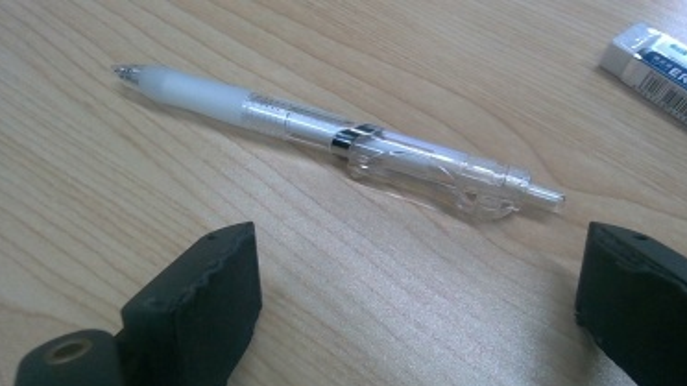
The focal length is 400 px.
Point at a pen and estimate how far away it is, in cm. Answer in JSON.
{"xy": [477, 187], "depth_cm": 11.0}
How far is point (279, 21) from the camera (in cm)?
15.6
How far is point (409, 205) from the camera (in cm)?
11.6
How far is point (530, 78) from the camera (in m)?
0.140
